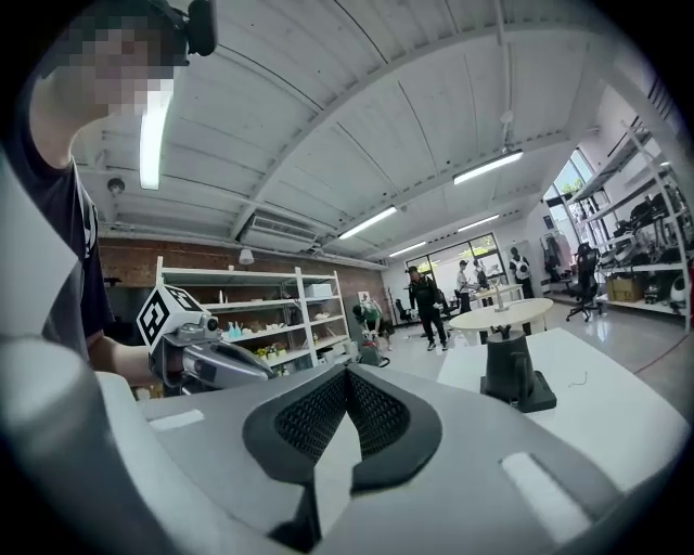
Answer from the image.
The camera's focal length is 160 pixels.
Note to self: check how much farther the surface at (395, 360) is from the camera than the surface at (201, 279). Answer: The surface at (395, 360) is farther by 3.8 ft.
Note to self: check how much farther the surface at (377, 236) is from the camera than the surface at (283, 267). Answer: The surface at (377, 236) is farther by 3.4 ft.
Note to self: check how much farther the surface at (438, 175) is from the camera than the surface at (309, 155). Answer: The surface at (438, 175) is farther by 2.0 ft.
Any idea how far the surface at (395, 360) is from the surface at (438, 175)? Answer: ~11.0 ft
